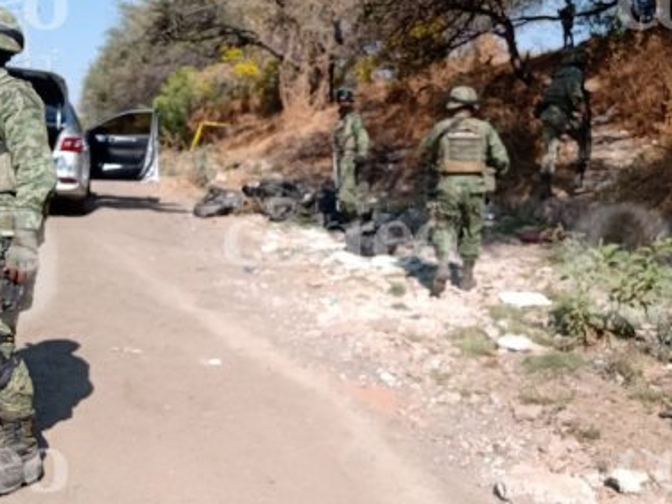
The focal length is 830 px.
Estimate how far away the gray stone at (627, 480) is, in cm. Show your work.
Endpoints: (605, 476), (647, 483)
True size ≈ 18.0 cm
Size in the image = √((647 − 605)² + (483 − 476)²) = 43 px
Distance = focal length × true size / size in the image = 830 × 18.0 / 43 = 347.4 cm
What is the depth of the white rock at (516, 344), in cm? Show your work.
Endpoints: (496, 341), (536, 345)
True size ≈ 26.0 cm
Size in the image = √((536 − 496)² + (345 − 341)²) = 40 px
Distance = focal length × true size / size in the image = 830 × 26.0 / 40 = 539.5 cm
